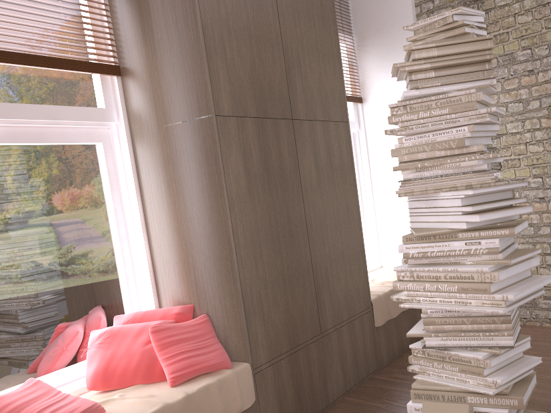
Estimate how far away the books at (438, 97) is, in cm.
274.8
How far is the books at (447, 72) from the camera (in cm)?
274.3
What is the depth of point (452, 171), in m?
2.79
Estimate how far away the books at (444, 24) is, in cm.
268.5
